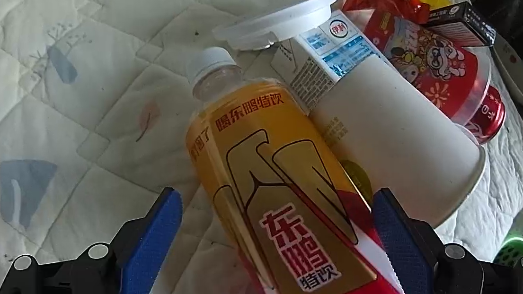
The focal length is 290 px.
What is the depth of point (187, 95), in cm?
18.8
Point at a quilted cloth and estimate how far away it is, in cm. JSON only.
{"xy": [85, 8], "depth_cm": 19.0}
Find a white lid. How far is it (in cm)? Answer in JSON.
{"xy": [275, 18], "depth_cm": 16.9}
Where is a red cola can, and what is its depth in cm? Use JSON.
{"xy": [488, 112], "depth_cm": 21.3}
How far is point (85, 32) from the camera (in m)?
0.181
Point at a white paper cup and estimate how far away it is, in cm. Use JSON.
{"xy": [398, 136], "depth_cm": 12.5}
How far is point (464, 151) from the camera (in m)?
0.118
